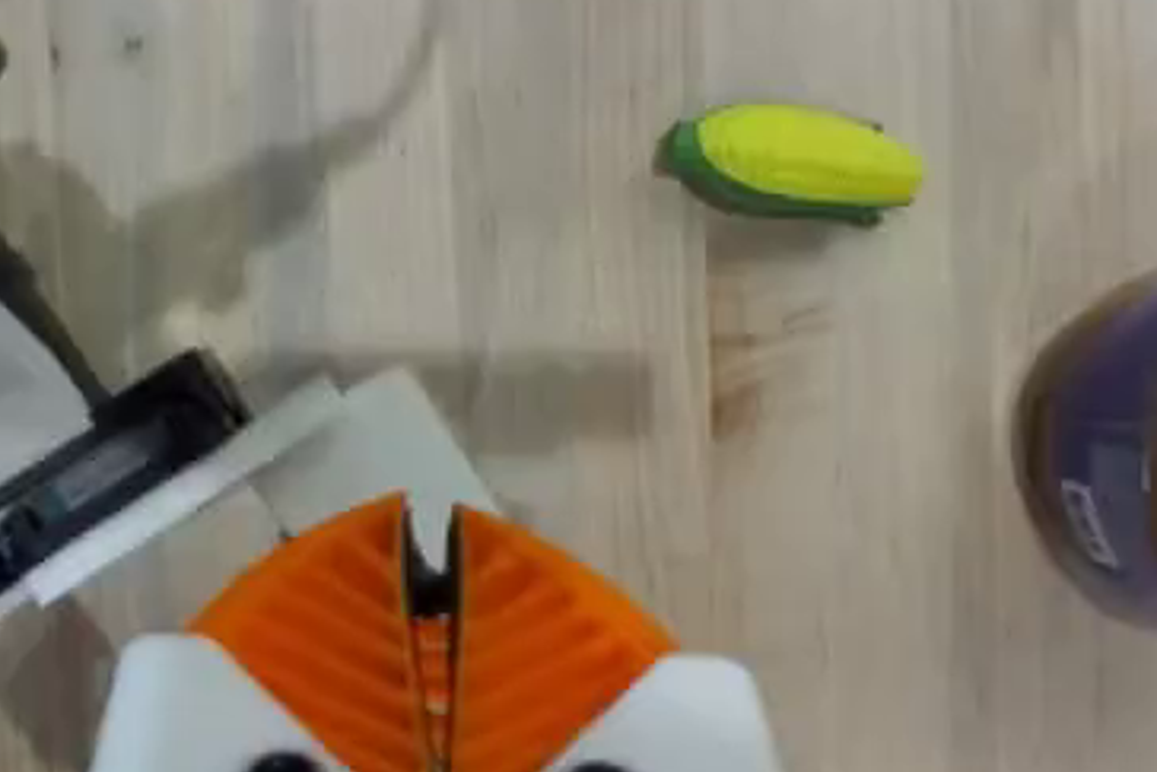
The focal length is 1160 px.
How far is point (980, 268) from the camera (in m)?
0.431
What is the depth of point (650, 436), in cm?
42.8
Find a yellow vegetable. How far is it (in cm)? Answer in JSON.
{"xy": [793, 160], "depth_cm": 39.2}
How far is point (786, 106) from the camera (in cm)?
39.8
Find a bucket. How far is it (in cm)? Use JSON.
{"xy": [1104, 484], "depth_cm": 37.7}
